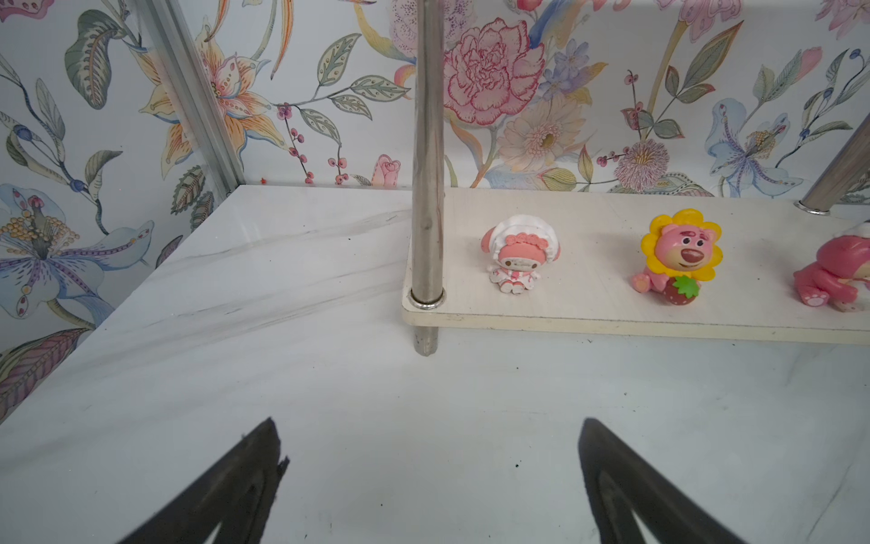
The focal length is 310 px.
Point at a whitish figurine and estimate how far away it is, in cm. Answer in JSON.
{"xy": [521, 242], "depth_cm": 22.3}
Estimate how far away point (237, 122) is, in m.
0.51
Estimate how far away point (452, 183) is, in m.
0.56
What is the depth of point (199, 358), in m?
0.28
